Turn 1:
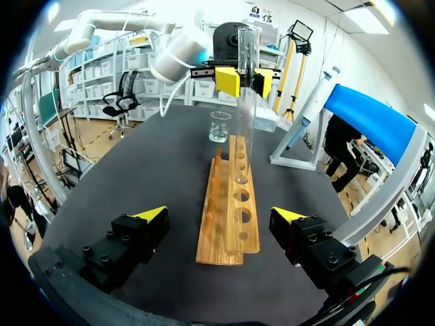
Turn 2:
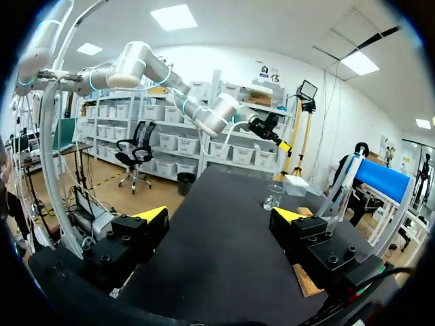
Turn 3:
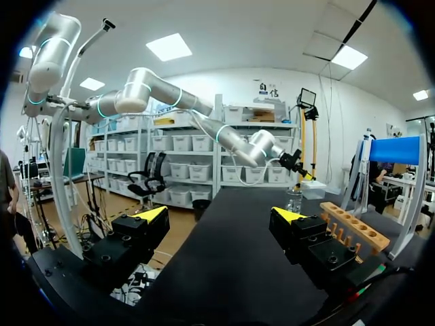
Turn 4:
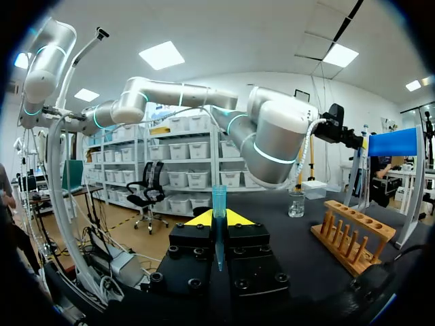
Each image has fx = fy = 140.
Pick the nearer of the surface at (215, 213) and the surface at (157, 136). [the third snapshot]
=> the surface at (215, 213)
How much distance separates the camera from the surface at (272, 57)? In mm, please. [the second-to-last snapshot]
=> 1948 mm
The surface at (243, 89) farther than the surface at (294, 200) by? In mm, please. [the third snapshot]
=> 1968 mm
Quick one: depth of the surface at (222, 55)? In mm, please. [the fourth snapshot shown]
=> 1952 mm
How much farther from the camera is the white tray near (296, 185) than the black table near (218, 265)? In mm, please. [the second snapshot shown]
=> 379 mm
